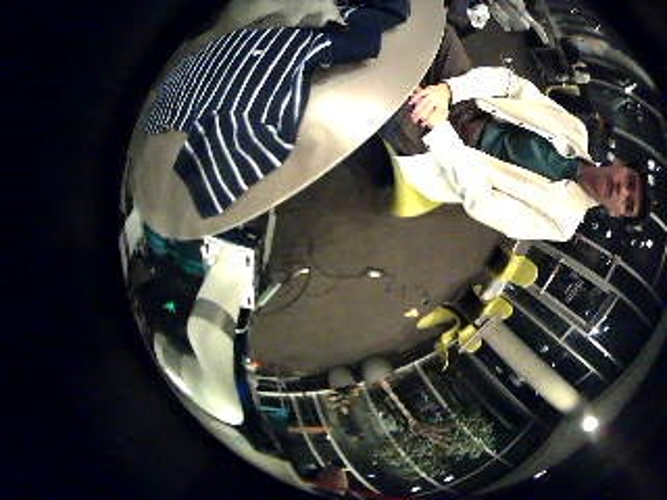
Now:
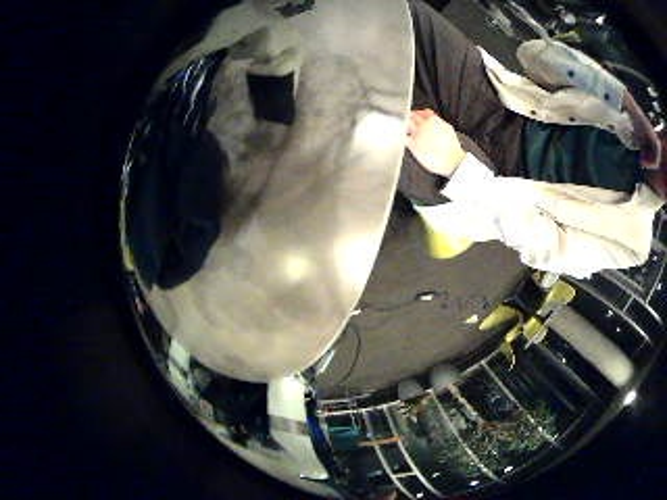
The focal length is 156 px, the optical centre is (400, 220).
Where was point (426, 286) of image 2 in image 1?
[376, 262]
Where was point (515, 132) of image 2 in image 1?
[479, 125]
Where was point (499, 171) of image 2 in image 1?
[463, 142]
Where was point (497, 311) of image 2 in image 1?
[436, 311]
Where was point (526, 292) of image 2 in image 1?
[466, 300]
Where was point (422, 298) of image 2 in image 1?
[370, 274]
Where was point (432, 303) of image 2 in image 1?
[379, 282]
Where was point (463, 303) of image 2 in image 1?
[407, 291]
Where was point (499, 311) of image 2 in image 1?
[438, 312]
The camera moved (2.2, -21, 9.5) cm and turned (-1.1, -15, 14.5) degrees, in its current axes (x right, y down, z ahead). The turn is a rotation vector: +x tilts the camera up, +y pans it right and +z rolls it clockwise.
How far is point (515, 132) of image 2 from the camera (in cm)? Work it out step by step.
Same point in image 1: (479, 125)
Lens distortion: too large to triangulate
Depth by eye ≈ 27.9 cm
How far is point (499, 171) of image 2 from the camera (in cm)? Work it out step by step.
Same point in image 1: (463, 142)
Lens distortion: too large to triangulate
Depth by eye ≈ 32.5 cm
